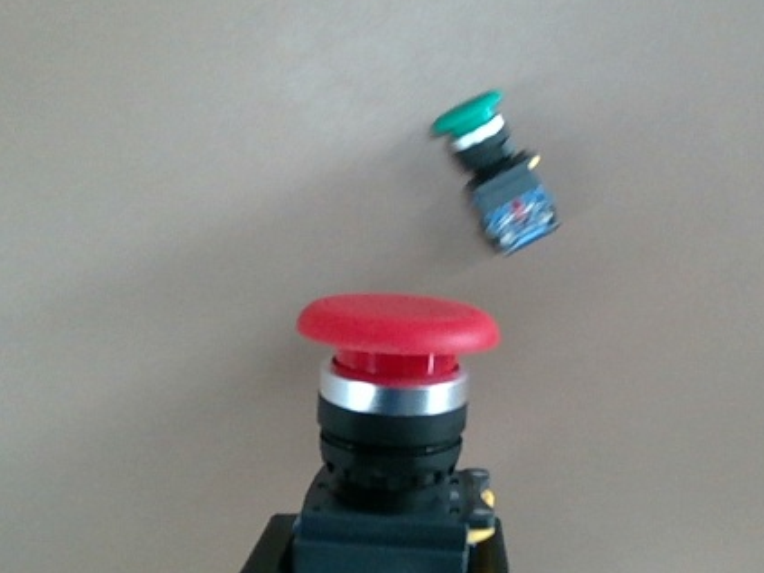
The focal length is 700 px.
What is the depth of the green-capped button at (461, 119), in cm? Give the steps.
Actual size ≈ 3.6 cm
Edges: (434, 133), (499, 101)
Size in pixels = √((499 - 434)² + (133 - 101)²) = 72 px
Distance from the camera = focal length × actual size / size in pixels = 700 × 3.6 / 72 = 35.0 cm
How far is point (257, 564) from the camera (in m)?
0.14
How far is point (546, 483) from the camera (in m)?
0.43
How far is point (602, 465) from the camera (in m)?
0.43
